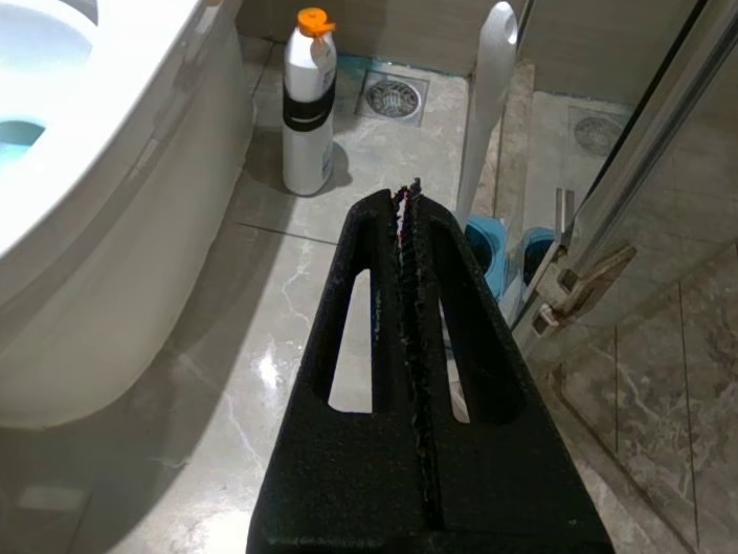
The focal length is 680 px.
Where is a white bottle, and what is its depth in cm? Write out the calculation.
Pixel: (311, 50)
Endpoints: (282, 100), (332, 102)
Apparent span = √((332 − 282)² + (102 − 100)²) = 50 px
Actual span ≈ 5.8 cm
Depth = focal length × actual span / apparent span = 680 × 5.8 / 50 = 78.9 cm
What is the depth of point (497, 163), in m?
0.905
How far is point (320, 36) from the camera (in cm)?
71.3
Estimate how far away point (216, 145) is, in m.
0.816
